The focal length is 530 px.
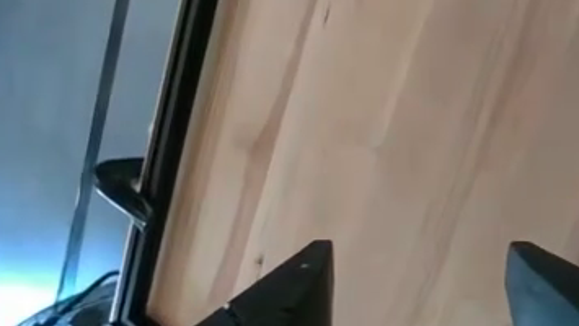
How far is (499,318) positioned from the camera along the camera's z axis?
0.312m

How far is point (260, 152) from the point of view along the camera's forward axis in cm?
42.8

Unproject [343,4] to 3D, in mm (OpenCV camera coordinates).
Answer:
(39, -112, 376)

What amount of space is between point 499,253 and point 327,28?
0.198m

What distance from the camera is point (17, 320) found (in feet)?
7.670

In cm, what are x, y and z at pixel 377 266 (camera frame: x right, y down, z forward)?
(6.3, 7.3, 36.6)

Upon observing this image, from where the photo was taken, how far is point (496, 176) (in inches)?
12.26

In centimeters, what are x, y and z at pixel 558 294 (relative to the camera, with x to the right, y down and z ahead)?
(4.2, 2.0, 7.6)

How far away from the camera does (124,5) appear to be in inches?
70.70

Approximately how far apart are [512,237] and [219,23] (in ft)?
0.942

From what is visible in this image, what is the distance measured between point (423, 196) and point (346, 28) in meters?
0.131

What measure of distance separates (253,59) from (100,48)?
1601 mm

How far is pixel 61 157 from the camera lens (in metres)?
2.071

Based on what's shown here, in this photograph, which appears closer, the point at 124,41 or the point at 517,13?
the point at 517,13

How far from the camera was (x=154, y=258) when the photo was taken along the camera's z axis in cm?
50.5

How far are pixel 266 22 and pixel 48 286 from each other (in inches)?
81.33

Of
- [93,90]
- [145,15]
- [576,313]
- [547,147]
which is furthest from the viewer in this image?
[93,90]

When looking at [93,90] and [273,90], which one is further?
[93,90]

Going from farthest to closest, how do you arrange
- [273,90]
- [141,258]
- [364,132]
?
1. [141,258]
2. [273,90]
3. [364,132]

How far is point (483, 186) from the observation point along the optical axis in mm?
317

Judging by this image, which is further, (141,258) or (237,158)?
(141,258)

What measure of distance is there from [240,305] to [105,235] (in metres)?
1.973

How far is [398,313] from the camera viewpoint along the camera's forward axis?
35.6cm
